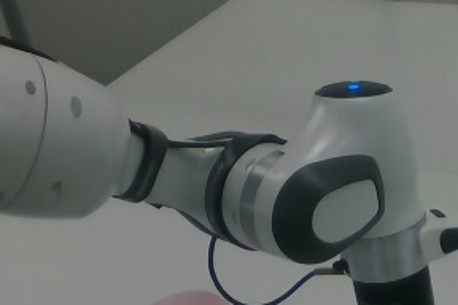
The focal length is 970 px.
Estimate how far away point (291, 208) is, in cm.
77.4
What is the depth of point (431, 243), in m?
0.889
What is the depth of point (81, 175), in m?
0.634
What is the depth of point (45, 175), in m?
0.617
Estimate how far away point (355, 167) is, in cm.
80.3
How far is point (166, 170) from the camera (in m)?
0.819
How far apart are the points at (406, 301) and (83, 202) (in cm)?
35.0
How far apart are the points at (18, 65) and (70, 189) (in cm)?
8.6
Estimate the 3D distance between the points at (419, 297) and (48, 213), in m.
0.379
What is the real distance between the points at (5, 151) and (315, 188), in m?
0.257
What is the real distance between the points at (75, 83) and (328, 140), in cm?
23.3
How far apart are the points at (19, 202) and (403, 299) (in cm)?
38.7
